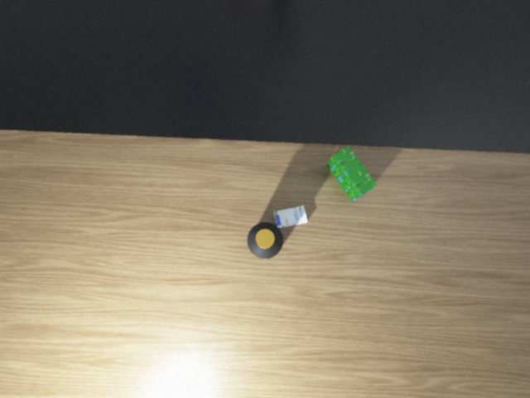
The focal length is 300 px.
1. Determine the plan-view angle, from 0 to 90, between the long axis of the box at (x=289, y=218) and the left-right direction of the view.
12 deg
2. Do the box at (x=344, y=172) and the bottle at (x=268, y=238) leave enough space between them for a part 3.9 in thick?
yes
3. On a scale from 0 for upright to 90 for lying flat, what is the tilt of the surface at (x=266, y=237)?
90 deg
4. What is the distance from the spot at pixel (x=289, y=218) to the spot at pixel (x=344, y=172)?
5.5 in
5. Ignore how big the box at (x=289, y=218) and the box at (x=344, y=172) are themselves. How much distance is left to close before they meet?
3.7 in
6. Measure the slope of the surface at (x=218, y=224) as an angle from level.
0 deg
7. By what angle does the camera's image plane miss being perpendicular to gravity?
12 deg
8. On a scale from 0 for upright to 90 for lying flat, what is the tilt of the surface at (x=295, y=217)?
90 deg
